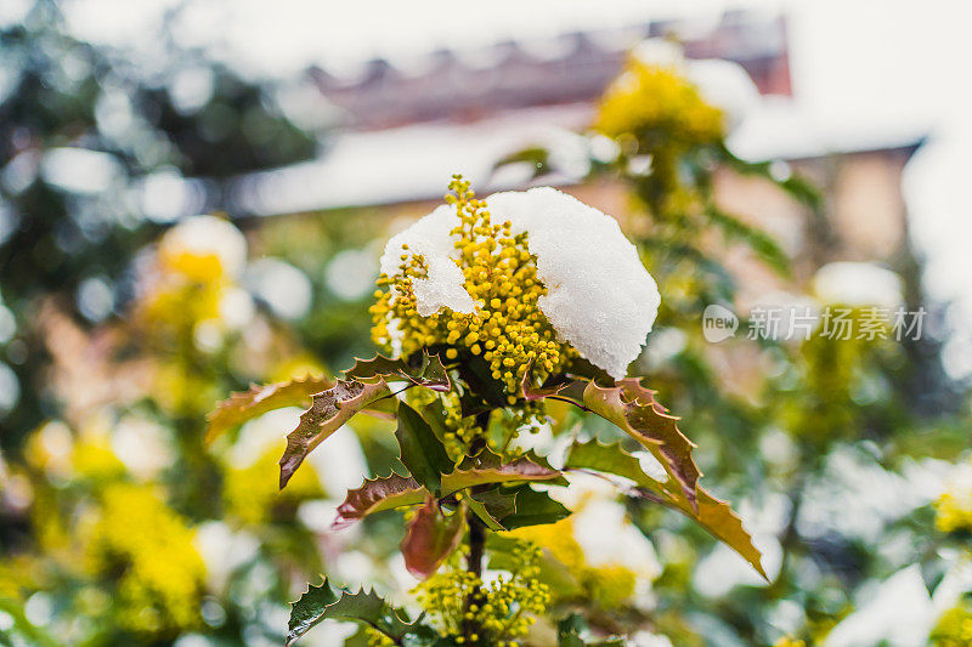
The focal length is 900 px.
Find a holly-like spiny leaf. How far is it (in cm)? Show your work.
Position in the image: (451, 483)
Endpoints: (339, 508), (558, 471)
Span in pixels = √((558 − 339)² + (508 − 471)²) = 222 px
Real span ≈ 6.9 cm
Depth = focal length × real span / span in pixels = 900 × 6.9 / 222 = 28.0 cm
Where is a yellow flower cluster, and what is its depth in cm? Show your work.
Position in the image: (482, 328)
Endpoints: (453, 177), (504, 447)
Span in pixels = √((504 − 453)² + (447 − 177)²) = 275 px
Real span ≈ 9.0 cm
Depth = focal length × real span / span in pixels = 900 × 9.0 / 275 = 29.5 cm
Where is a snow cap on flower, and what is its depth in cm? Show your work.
Position in the image: (566, 270)
Endpoints: (403, 231), (659, 304)
Span in pixels = √((659 − 403)² + (304 − 231)²) = 266 px
Real span ≈ 8.7 cm
Depth = focal length × real span / span in pixels = 900 × 8.7 / 266 = 29.4 cm
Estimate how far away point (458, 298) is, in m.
0.285
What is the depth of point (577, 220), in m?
0.297
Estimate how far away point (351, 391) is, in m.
0.287
